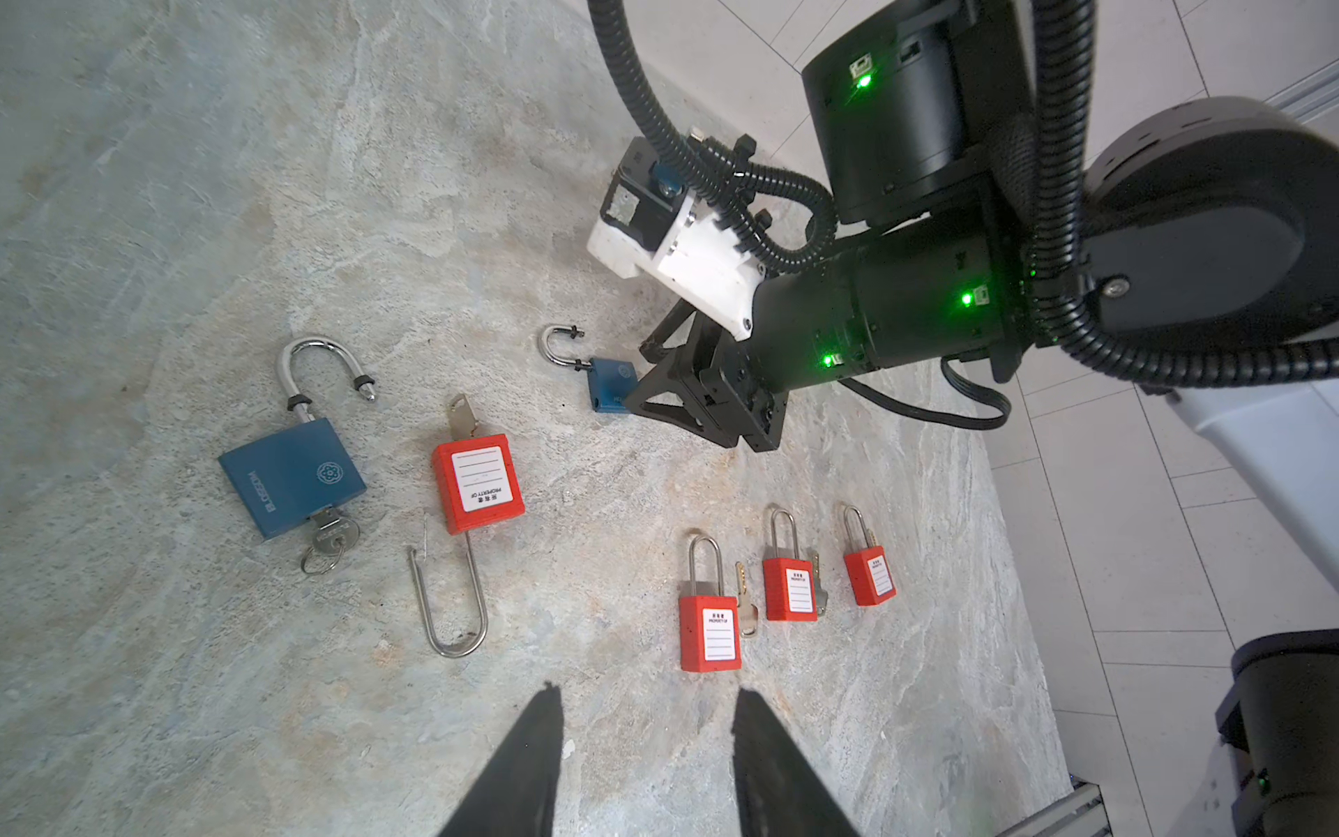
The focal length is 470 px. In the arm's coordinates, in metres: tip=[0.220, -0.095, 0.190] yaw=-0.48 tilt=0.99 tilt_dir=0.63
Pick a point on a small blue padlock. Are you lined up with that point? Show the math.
Small blue padlock: pixel (611, 376)
Spot straight below the gripper: (433, 677)
Offset right in the image ≈ 0.092 m
Offset up in the image ≈ 0.184 m
Image right, in the arm's axes = (cos(yaw), sin(yaw)) = (cos(-0.48), sin(-0.48)) = (0.887, -0.462)
Image up, in the arm's axes = (-sin(yaw), cos(yaw)) = (0.462, 0.887)
Move = offset right * image right + offset up * image up = 0.092 * (0.887, -0.462) + 0.184 * (0.462, 0.887) = (0.167, 0.121) m
New position = tip + move = (0.220, -0.095) + (0.167, 0.121) = (0.387, 0.026) m
Length of the move = sqrt(0.167^2 + 0.121^2) = 0.206 m
Lined up (within 0.02 m)? 0.206 >= 0.02, so no
